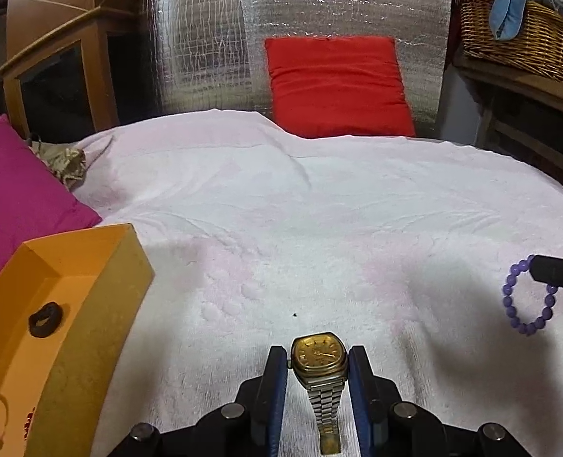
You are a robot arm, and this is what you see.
Which has the larger distance to the camera, the surface at (189,368) or the surface at (448,183)?
the surface at (448,183)
Distance, the surface at (471,322) to the surface at (449,408), in metres?
roughly 0.082 m
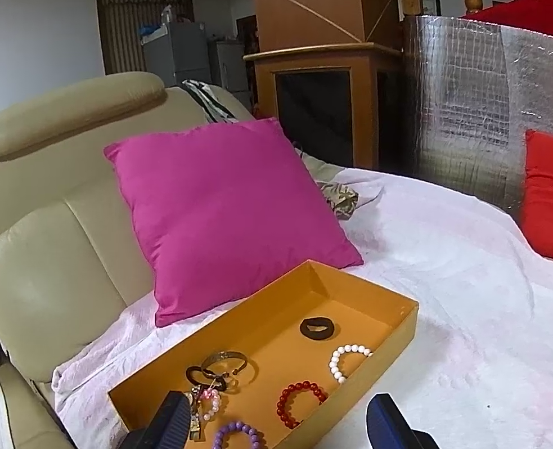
Which has the larger distance to the camera, the surface at (97,189) or the surface at (457,188)?
the surface at (457,188)
Distance, the surface at (457,188) to the surface at (254,203), in metres?
roughly 0.816 m
